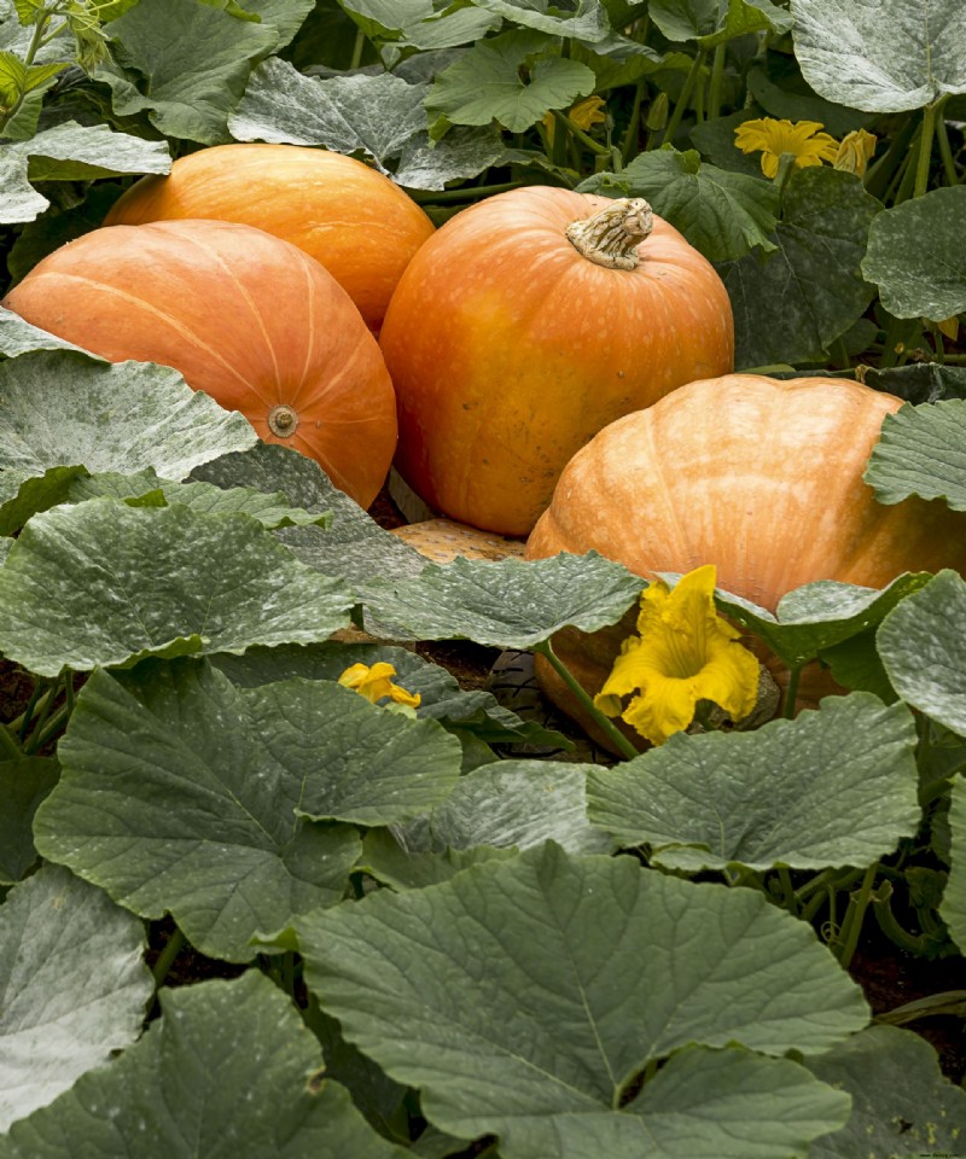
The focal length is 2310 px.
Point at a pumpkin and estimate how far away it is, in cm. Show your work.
Location: (541, 343)
Edges: (396, 466), (674, 229)
Apparent size = sqrt((674 - 396)**2 + (466 - 229)**2) = 365 px
Real size ~ 38.8 cm
Distance = focal length * real size / apparent size = 2310 * 38.8 / 365 = 245.6 cm
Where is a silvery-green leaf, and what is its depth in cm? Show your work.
Location: (770, 791)
Edges: (589, 815), (915, 772)
Apparent size = sqrt((915 - 589)**2 + (815 - 772)**2) = 329 px
Real size ~ 22.6 cm
Distance = focal length * real size / apparent size = 2310 * 22.6 / 329 = 158.7 cm
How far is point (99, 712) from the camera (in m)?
1.628
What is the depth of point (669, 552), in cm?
210.9
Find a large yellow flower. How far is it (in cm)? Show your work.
Location: (679, 660)
Edges: (640, 733), (715, 569)
Apparent size = sqrt((715 - 640)**2 + (733 - 569)**2) = 180 px
Real size ~ 14.1 cm
Distance = focal length * real size / apparent size = 2310 * 14.1 / 180 = 180.9 cm
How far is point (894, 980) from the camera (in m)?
1.866
